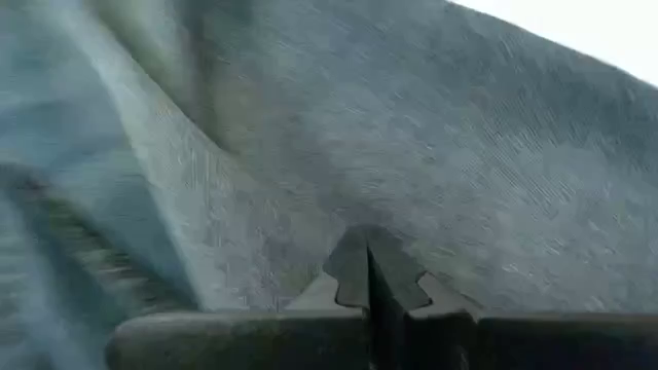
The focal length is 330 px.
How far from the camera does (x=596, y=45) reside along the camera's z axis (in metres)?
0.129

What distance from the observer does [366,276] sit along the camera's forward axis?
7.2 cm

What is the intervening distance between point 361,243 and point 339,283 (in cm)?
2.4

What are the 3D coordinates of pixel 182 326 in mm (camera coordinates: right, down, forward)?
(-15, 15, 35)

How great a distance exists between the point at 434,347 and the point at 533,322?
0.062 feet

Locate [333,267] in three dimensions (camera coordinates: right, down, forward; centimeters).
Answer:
(0.1, 1.8, 7.5)

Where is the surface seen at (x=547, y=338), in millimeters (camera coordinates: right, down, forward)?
(23, 16, 35)

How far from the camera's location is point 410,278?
0.232ft

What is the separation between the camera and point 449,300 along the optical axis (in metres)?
0.062

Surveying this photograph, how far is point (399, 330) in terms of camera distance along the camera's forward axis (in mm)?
66

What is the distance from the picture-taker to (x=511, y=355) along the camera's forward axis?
0.116ft

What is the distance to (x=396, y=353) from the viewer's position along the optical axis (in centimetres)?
6.9

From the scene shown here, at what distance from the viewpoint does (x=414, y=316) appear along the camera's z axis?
0.191ft

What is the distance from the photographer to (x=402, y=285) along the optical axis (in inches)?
2.69
